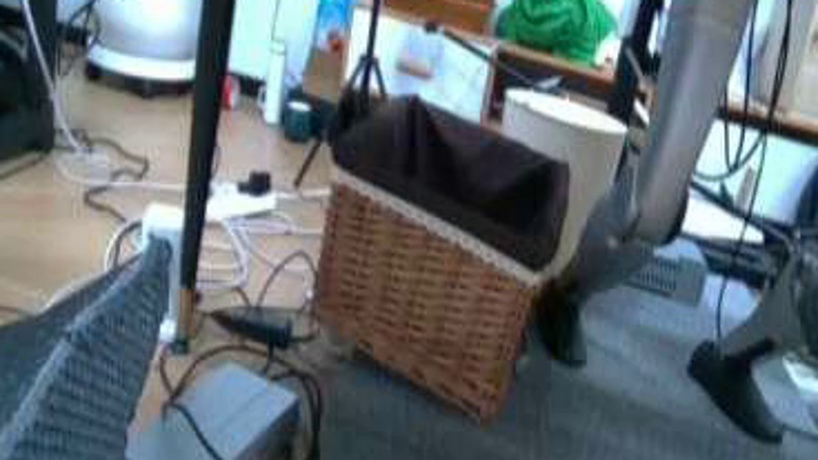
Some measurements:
- the wicker basket seen at x=412, y=287 depth (from camera): 984 mm
- the wicker basket seen at x=412, y=287 actual length: 292 mm
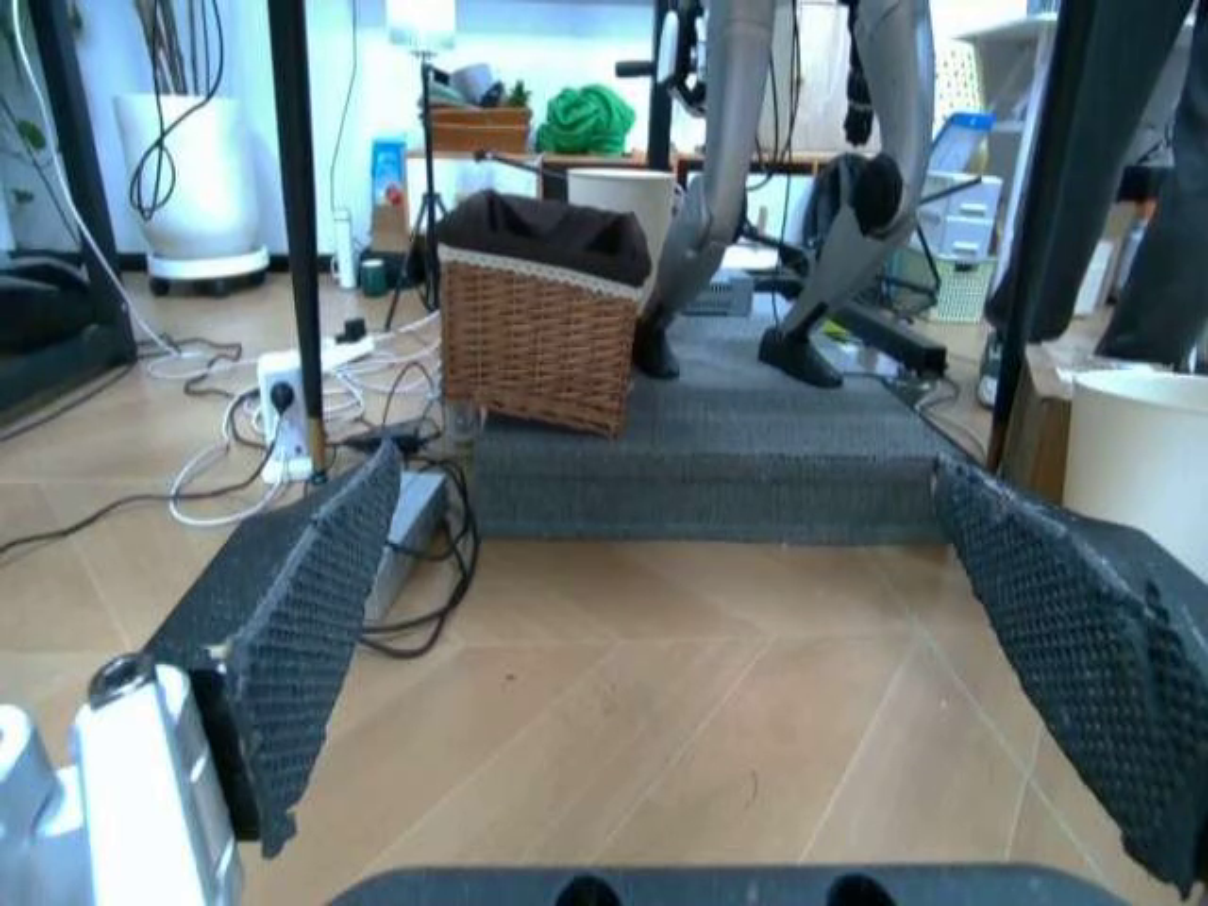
- the wicker basket seen at x=538, y=338 depth (from camera): 916 mm
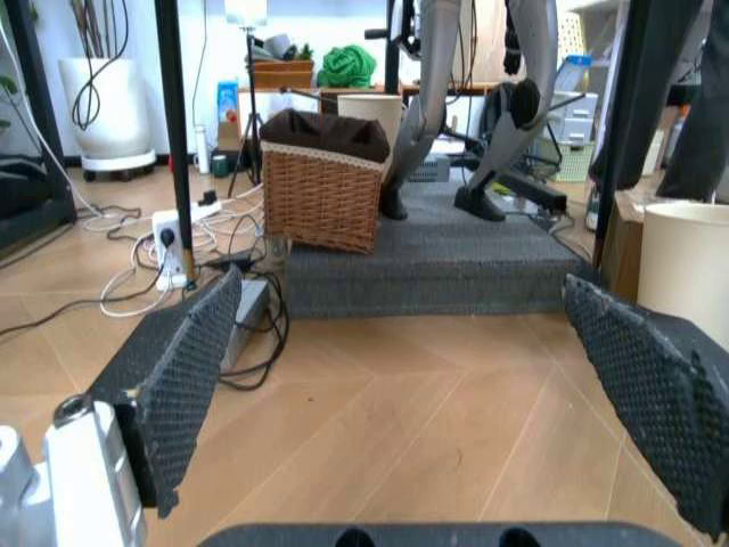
- the wicker basket seen at x=320, y=194 depth (from camera): 914 mm
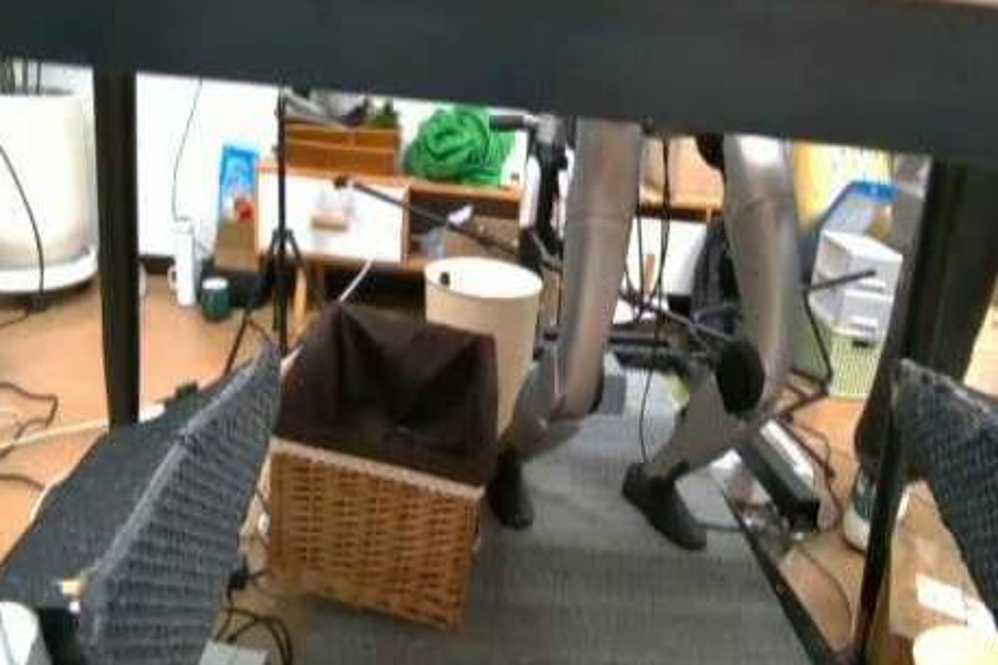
- the wicker basket seen at x=368, y=533 depth (from camera): 994 mm
